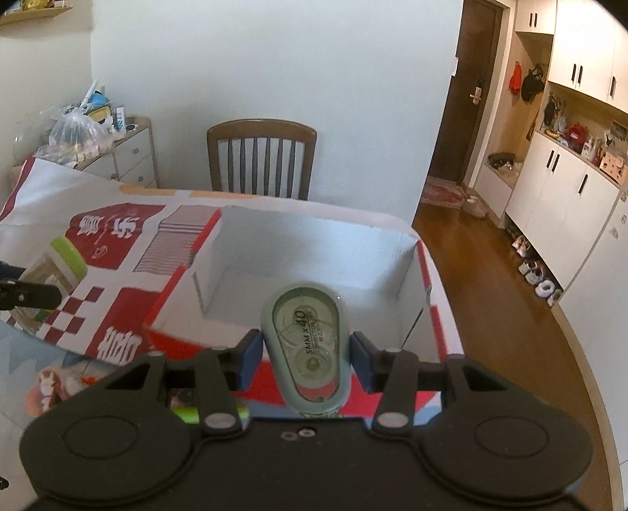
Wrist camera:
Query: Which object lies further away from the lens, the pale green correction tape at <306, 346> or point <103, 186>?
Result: point <103, 186>
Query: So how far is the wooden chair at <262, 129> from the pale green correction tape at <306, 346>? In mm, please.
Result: 1151
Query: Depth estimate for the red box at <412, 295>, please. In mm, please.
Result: 364
